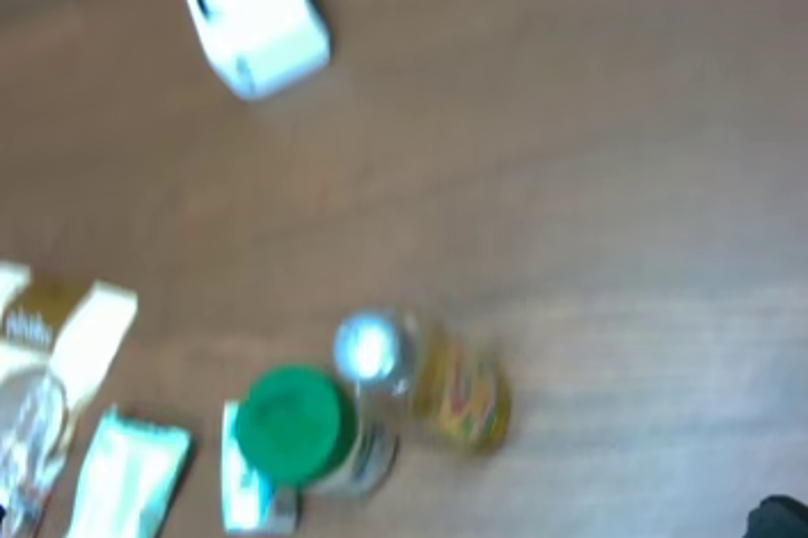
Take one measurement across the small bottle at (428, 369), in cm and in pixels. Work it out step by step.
Real size ≈ 4.1 cm
Edge pixels: (407, 410), (447, 333)
Size in the image = √((447 - 407)² + (410 - 333)²) = 87 px
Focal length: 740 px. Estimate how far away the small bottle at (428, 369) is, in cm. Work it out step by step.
Depth = focal length × real size / size in the image = 740 × 4.1 / 87 = 34.9 cm
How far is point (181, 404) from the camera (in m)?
0.54
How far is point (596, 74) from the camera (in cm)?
50.0
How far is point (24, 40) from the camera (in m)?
0.78
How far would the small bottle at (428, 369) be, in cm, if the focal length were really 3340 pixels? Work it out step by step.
Depth = focal length × real size / size in the image = 3340 × 4.1 / 87 = 157.4 cm
